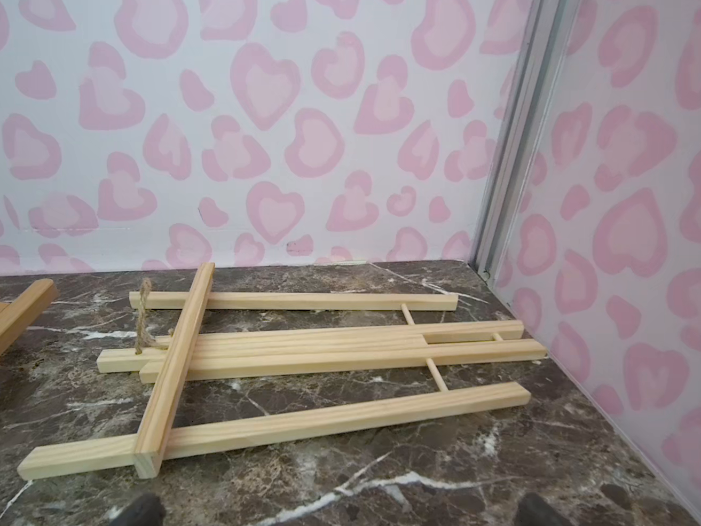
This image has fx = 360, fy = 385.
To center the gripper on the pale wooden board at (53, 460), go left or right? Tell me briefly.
Left, no doubt.
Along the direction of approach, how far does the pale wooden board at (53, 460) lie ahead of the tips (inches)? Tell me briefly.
Close to 3.6 inches.
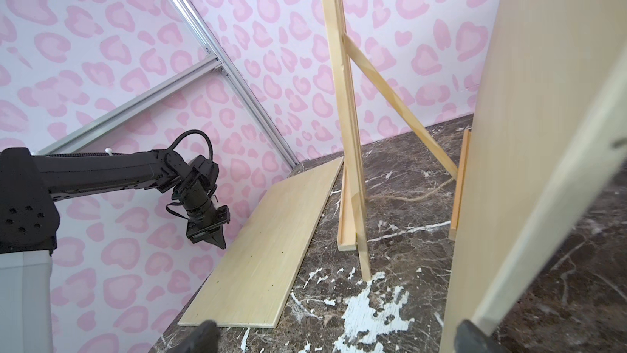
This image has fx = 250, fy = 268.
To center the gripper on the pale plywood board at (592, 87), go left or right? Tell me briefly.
Right, no doubt.
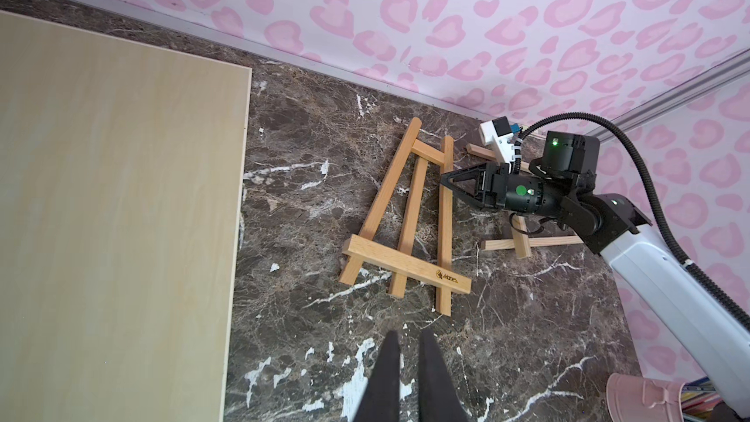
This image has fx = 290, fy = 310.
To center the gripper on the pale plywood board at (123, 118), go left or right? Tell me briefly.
Left, no doubt.
